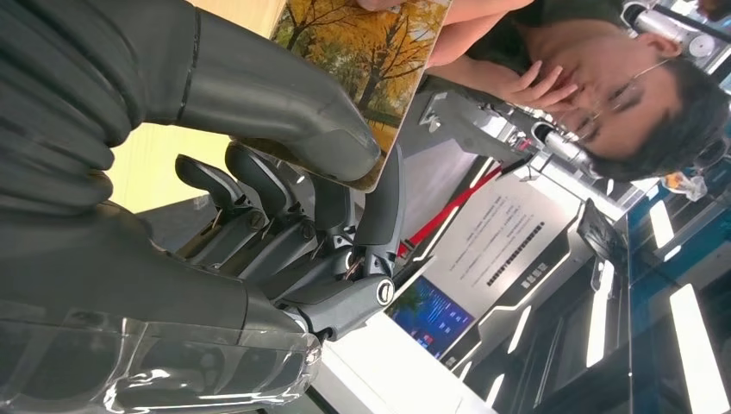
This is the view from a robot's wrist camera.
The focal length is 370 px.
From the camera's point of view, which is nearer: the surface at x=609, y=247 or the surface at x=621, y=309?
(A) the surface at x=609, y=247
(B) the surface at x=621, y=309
(B)

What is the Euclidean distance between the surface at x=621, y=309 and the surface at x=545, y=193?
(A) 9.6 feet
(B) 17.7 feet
(A)

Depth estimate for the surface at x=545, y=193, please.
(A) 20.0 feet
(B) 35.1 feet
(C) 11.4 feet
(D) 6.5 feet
(A)

